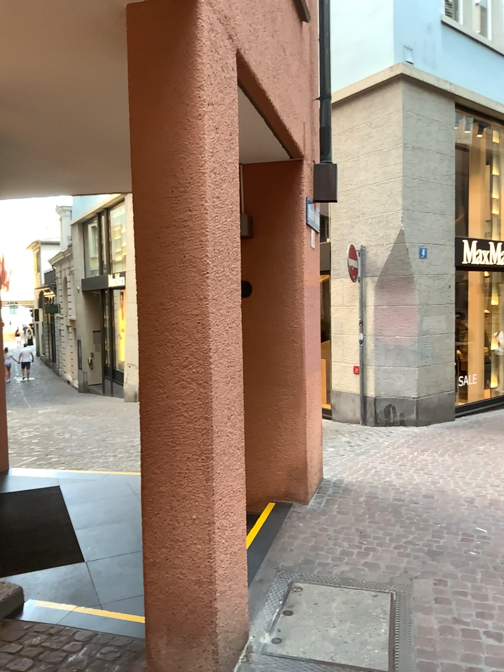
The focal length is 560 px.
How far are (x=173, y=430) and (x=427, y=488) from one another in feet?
11.8

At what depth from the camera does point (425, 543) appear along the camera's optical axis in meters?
3.70

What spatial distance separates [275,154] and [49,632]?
10.7 ft

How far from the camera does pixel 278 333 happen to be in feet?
14.6

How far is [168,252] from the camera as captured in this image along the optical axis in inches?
80.5

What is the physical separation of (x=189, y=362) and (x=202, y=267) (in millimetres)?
364

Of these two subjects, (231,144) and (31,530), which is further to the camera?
(31,530)

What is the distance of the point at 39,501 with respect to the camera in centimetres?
471

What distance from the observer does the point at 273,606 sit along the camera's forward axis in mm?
2865

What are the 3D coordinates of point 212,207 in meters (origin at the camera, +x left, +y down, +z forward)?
(0.15, -0.47, 2.19)

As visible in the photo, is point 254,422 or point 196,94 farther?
point 254,422

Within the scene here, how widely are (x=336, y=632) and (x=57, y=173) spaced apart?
3816 millimetres

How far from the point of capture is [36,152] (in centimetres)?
397

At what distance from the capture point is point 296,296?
14.4 feet

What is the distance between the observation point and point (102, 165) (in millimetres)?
4355

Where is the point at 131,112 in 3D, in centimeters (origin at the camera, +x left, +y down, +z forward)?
(44, -80, 207)

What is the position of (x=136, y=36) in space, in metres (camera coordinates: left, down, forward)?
(0.41, -1.06, 2.03)

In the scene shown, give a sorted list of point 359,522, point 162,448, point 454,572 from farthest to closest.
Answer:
1. point 359,522
2. point 454,572
3. point 162,448

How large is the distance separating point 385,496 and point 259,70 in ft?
11.3

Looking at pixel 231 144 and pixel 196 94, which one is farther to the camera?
pixel 231 144

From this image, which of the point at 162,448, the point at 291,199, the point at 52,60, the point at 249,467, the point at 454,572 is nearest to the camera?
the point at 162,448

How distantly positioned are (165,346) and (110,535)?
8.59ft

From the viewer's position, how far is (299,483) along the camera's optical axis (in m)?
4.52
